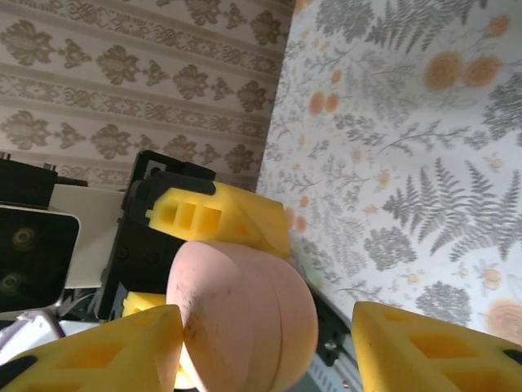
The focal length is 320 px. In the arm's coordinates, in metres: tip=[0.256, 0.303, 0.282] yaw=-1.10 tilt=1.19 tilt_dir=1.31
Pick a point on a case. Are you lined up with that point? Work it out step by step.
Case: at (245, 310)
Spot straight below the gripper: (267, 317)
Error right in the picture ~ 0.012 m, after correcting for the viewing angle (in raw pixels, the point is left of the landing spot)
Error up in the picture ~ 0.003 m
Picture right, in the arm's axes = (cos(yaw), sin(yaw)) = (cos(-1.10), sin(-1.10)) = (0.454, -0.891)
Picture up, in the arm's axes = (-sin(yaw), cos(yaw)) = (0.891, 0.454)
Move = error right * picture right + error up * picture up = 0.012 * (0.454, -0.891) + 0.003 * (0.891, 0.454) = (0.008, -0.009) m
New position = tip + move = (0.256, 0.303) + (0.008, -0.009) = (0.264, 0.294) m
Length of the move = sqrt(0.008**2 + (-0.009)**2) = 0.012 m
Lined up (within 0.02 m)? 0.012 < 0.02, so yes
